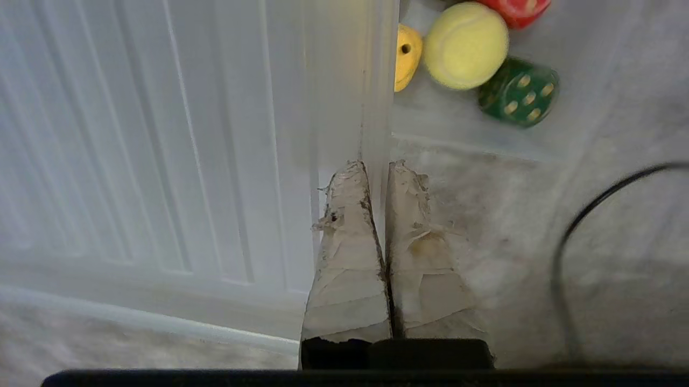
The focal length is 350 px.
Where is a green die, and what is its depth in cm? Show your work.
Pixel: (517, 92)
Edge pixels: (508, 123), (526, 61)
Size in pixels = √((526 - 508)² + (123 - 61)²) = 65 px
True size ≈ 5.5 cm
Distance = focal length · true size / size in pixels = 350 · 5.5 / 65 = 29.6 cm
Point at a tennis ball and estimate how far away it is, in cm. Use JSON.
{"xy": [465, 45], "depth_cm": 27.7}
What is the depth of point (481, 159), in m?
0.370
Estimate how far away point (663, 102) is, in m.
0.349
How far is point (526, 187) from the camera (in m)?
0.383
